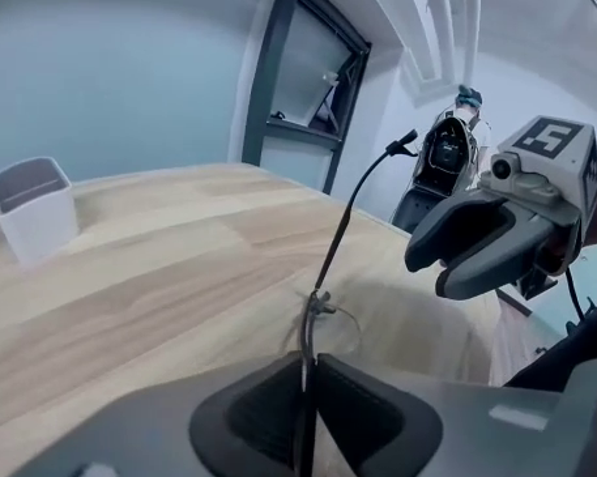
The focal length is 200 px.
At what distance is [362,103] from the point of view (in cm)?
151.3

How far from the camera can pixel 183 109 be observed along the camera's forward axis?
75.7cm

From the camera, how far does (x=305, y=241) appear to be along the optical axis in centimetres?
27.3

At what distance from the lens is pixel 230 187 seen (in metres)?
0.417

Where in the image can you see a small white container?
[32, 205]

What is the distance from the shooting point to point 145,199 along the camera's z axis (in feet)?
0.958

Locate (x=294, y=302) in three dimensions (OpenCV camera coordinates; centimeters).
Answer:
(-0.4, 5.7, 16.8)

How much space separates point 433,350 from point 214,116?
1181 mm

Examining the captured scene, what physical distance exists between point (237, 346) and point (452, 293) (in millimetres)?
149

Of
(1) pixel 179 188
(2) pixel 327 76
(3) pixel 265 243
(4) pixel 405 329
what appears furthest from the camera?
(2) pixel 327 76

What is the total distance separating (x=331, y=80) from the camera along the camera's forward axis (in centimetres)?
151.0

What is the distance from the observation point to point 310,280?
200 millimetres

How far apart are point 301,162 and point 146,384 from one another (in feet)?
5.298

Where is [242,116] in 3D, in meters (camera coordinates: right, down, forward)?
(-0.306, -0.663, 0.979)

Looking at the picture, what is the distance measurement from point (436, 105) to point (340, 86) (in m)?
1.339

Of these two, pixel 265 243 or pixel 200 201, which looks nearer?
pixel 265 243

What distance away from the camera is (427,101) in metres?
1.911

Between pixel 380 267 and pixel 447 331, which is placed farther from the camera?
pixel 380 267
